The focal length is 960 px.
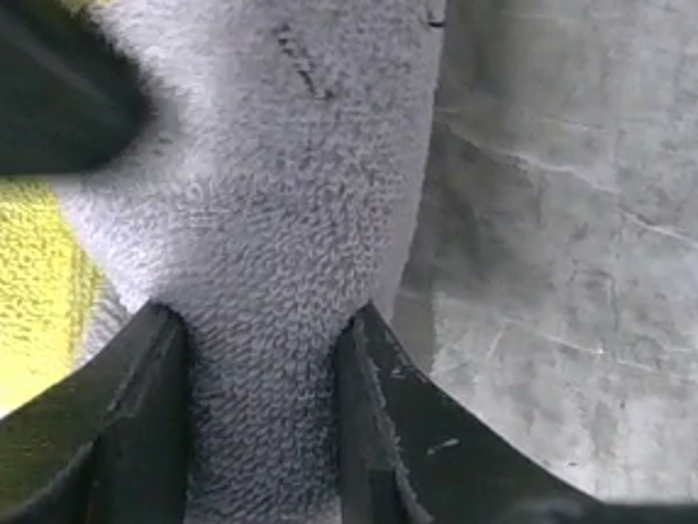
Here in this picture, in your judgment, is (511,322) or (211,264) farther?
(511,322)

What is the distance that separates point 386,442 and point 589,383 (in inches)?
3.34

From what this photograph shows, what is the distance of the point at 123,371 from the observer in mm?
105

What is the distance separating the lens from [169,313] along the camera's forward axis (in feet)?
0.427

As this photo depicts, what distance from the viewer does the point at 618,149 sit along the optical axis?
0.149 metres

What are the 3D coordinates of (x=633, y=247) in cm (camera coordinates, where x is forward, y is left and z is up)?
(15.5, -4.5, 0.2)

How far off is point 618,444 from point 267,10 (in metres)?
0.098

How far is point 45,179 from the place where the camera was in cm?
11.8

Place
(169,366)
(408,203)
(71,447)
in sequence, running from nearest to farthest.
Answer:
(71,447) < (169,366) < (408,203)

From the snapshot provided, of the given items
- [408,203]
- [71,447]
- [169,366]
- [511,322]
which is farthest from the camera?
[511,322]

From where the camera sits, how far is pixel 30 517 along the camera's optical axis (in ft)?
0.208

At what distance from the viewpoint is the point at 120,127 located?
0.385 feet

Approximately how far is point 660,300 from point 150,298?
0.267ft

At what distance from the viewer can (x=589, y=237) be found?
0.155 meters

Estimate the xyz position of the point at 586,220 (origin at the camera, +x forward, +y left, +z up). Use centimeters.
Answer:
(15.4, -3.8, 0.7)

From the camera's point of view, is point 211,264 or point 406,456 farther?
point 211,264

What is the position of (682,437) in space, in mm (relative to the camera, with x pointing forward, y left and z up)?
(165, -56, -29)

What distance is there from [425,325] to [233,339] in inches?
1.84

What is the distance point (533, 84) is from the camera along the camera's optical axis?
14.8cm

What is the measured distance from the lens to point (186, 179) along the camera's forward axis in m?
0.127

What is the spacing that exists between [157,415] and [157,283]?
1.31 inches

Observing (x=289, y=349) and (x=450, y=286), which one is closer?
(x=289, y=349)
